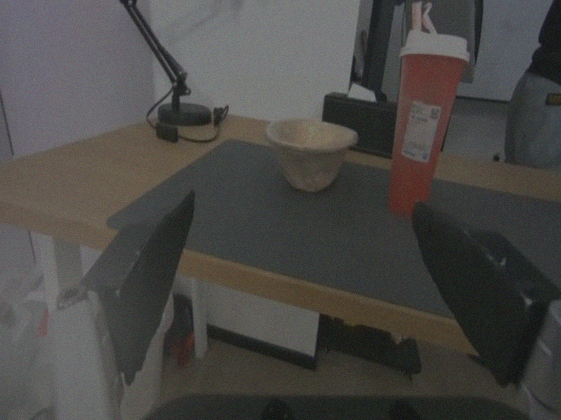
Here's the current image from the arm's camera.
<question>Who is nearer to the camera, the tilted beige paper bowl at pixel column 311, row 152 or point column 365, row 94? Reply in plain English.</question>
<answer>Pretty sure it's the tilted beige paper bowl at pixel column 311, row 152.</answer>
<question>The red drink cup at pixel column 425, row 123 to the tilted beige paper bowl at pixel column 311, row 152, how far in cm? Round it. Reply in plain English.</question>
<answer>Roughly 15 cm.</answer>
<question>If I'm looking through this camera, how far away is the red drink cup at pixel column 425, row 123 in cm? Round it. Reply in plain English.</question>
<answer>Approximately 38 cm.</answer>
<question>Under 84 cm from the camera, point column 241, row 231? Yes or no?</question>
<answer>yes</answer>
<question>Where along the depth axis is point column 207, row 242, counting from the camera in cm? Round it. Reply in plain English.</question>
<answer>Depth: 32 cm.</answer>
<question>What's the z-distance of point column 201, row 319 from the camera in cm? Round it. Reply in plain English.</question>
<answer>114 cm from the camera.</answer>
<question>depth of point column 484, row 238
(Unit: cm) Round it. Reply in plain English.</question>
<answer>About 9 cm from the camera.</answer>
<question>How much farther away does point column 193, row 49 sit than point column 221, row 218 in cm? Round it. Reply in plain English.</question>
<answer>58 cm more distance.</answer>
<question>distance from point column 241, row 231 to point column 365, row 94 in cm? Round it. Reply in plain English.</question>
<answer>Around 55 cm, point to point.</answer>
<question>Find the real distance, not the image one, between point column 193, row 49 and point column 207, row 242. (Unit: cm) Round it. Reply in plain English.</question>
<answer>About 79 cm, straight-line.</answer>
